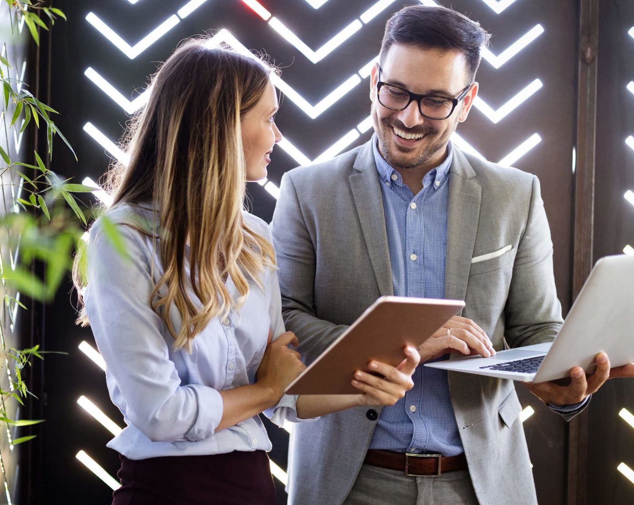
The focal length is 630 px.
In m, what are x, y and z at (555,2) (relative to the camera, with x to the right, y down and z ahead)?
(0.90, -0.95, 2.35)

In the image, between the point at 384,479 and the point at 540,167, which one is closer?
the point at 384,479

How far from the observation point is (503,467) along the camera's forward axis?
5.47 ft

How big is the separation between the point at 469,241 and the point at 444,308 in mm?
598

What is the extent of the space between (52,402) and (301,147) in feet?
4.07

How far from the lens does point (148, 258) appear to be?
120 centimetres

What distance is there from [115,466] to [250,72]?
153 cm

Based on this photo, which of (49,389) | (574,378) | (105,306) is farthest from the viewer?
(49,389)

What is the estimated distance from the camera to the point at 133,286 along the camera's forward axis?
115cm

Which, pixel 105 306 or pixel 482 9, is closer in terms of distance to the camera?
pixel 105 306

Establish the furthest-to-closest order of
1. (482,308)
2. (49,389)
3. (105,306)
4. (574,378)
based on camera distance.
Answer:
(49,389) > (482,308) > (574,378) > (105,306)

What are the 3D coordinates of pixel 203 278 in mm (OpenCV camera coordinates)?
(-221, 51, 1227)

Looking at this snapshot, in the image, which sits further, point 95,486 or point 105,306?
point 95,486

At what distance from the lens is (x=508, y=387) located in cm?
175

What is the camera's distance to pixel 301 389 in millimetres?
1183

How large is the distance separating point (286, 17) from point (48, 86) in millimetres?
849

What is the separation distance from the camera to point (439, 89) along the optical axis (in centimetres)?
175

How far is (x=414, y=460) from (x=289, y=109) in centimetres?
129

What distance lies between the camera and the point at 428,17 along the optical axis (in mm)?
1753

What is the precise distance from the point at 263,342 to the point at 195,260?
0.26m

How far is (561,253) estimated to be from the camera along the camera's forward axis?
7.82ft

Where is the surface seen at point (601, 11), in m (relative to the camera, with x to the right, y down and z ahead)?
(1.08, -0.91, 2.36)

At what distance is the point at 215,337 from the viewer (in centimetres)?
126
